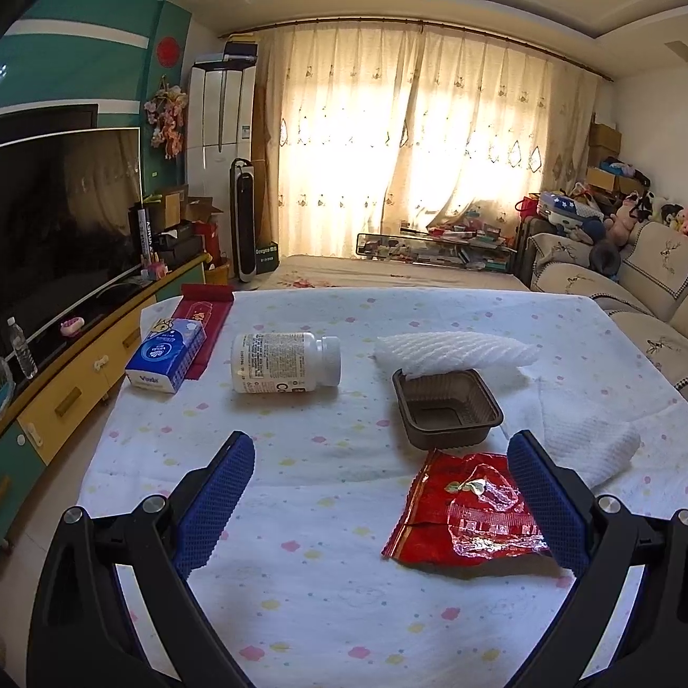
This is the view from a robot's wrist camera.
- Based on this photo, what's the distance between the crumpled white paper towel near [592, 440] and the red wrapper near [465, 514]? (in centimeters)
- Straight line: 11.5 cm.
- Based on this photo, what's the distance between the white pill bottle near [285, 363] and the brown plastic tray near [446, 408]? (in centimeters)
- Straight line: 12.9 cm.
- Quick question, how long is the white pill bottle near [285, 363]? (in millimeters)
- My estimate is 83 mm.
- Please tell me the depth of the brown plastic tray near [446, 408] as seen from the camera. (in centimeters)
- That's 25.3 cm.
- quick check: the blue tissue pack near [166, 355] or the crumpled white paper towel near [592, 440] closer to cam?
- the crumpled white paper towel
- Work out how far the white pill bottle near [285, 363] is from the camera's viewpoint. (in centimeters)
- 23.1 cm.
